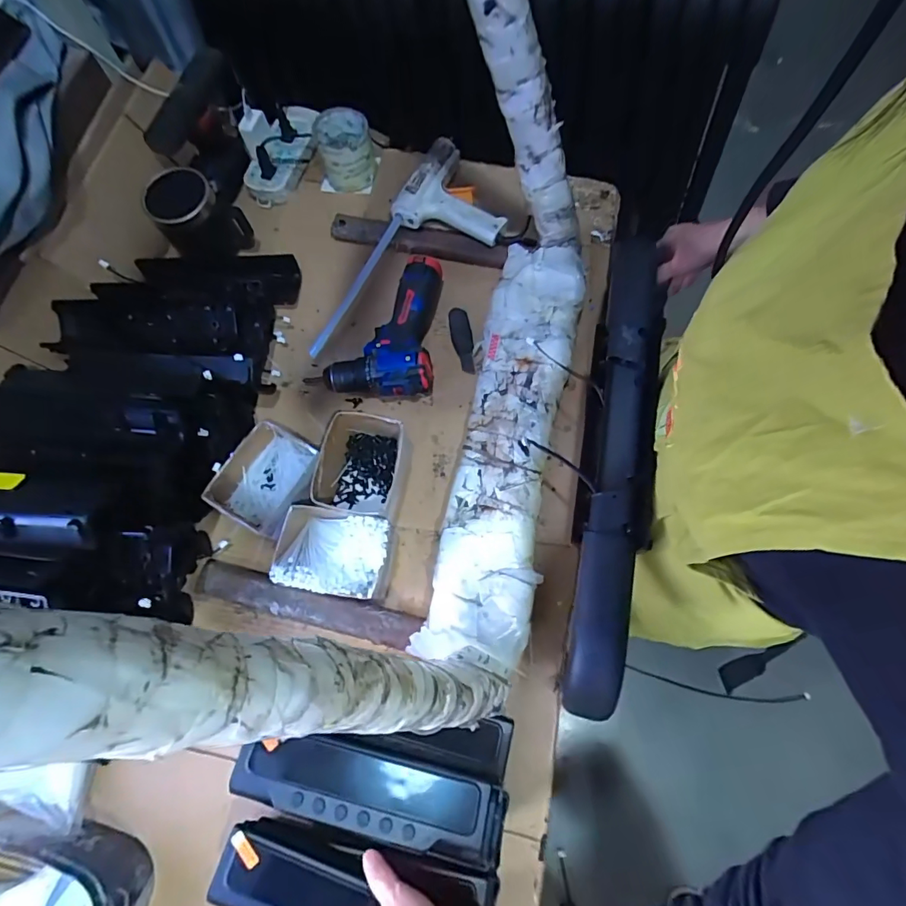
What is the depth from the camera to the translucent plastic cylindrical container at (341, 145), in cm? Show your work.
Opposite edges: (335, 107), (357, 193)
True span across the line of sight ≈ 14.0 cm
Apparent span = √((357 − 335)² + (193 − 107)²) = 89 px
Focal length ≈ 480 px
Distance = focal length × true span / apparent span = 480 × 14.0 / 89 = 75.5 cm
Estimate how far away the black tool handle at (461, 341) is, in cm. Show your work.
Opposite edges: (457, 308), (469, 373)
True span across the line of sight ≈ 9.5 cm
Apparent span = √((469 − 457)² + (373 − 308)²) = 66 px
Distance = focal length × true span / apparent span = 480 × 9.5 / 66 = 69.1 cm
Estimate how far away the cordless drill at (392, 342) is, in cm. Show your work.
Opposite edges: (412, 257), (412, 398)
True span across the line of sight ≈ 19.6 cm
Apparent span = 398 − 257 = 141 px
Distance = focal length × true span / apparent span = 480 × 19.6 / 141 = 66.7 cm
